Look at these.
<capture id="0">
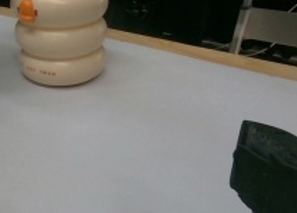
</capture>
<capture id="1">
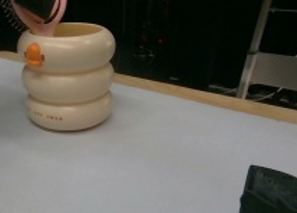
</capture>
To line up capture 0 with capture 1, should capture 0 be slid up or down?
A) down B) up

A

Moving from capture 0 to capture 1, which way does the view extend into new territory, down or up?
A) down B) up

B

